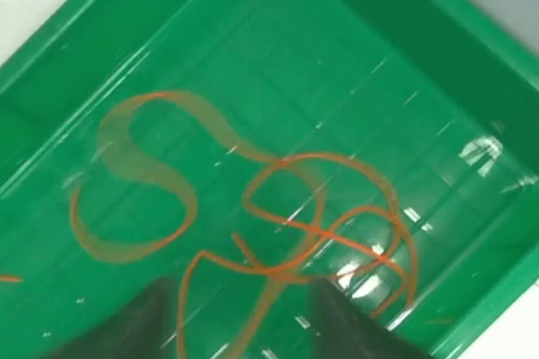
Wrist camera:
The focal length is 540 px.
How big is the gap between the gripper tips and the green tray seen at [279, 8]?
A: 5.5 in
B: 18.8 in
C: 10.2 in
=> C
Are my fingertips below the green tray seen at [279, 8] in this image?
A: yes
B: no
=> A
